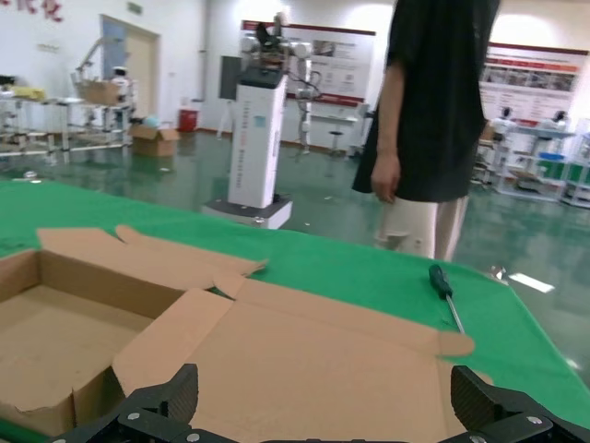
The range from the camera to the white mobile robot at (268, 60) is 2549 mm.
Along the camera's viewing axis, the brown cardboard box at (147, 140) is 5209 mm out.
